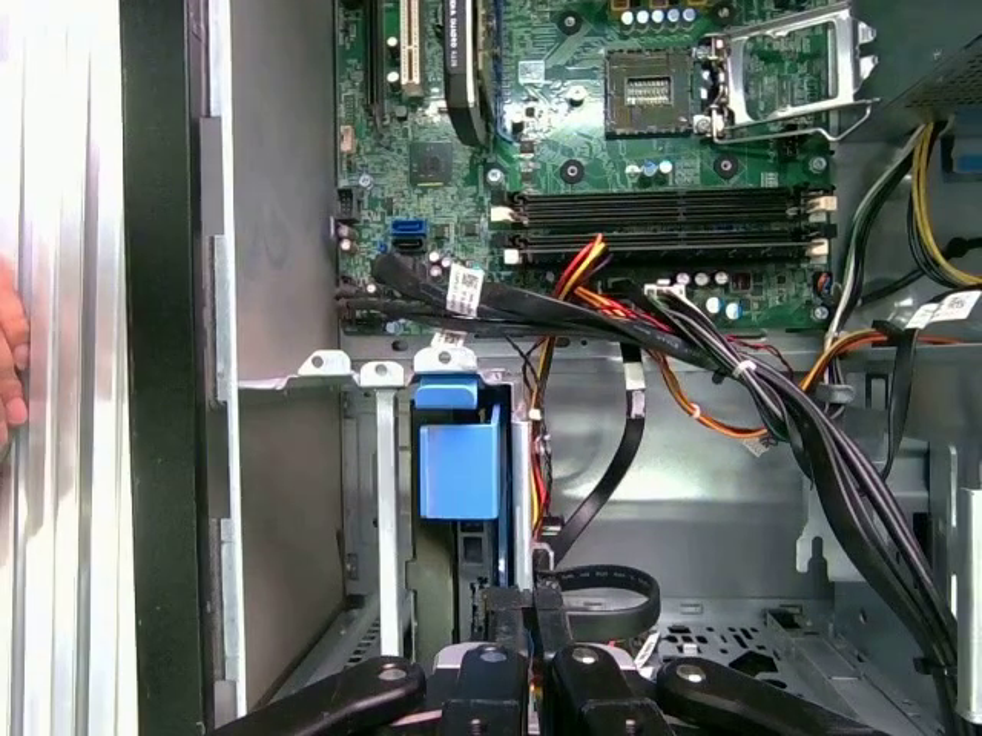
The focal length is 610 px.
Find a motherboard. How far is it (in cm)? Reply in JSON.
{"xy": [513, 129], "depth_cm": 30.0}
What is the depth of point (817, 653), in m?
0.274
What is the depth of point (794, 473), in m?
0.313
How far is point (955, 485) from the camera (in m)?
0.207
